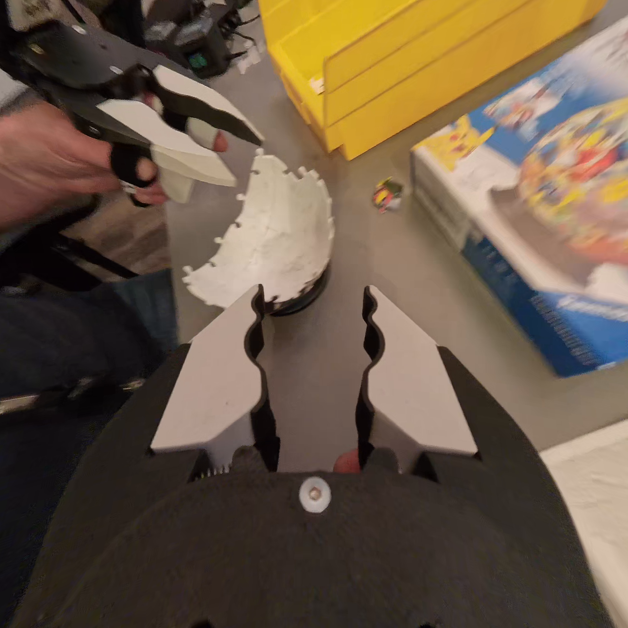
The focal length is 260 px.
Judging by depth only, is point [149, 236] nearer to the viewer than point [158, 26]?
No.
What's the straight distance from point [362, 78] over to point [158, 26]?
About 58.4 cm.
What is the distance between the camera and point [212, 8]?
About 54.4 cm.
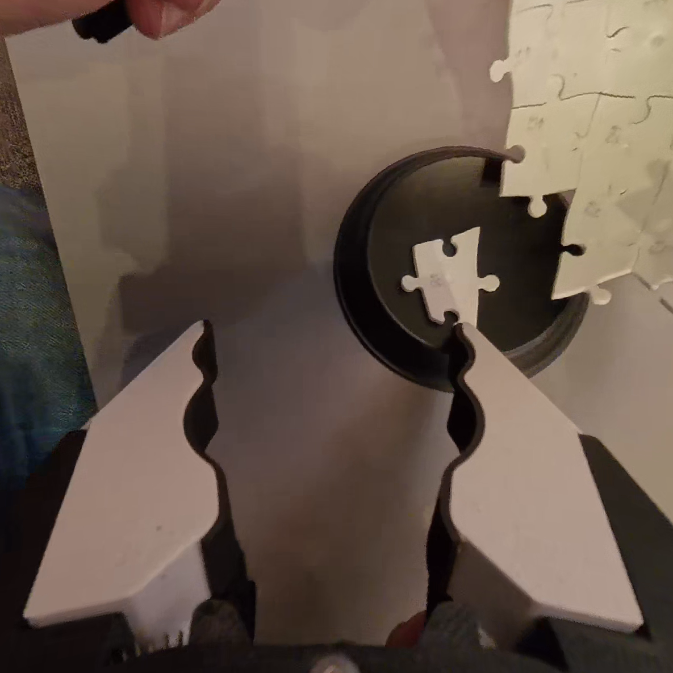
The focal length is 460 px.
Judging by depth only, is the black stand at pixel [376, 261] nearer to the viewer than point [500, 410]?
No.
What's the straight distance from the black stand at pixel [376, 261] over to point [477, 389]?
About 7.0 cm.
What is the distance between the camera and point [147, 633]?
About 6.1 cm.
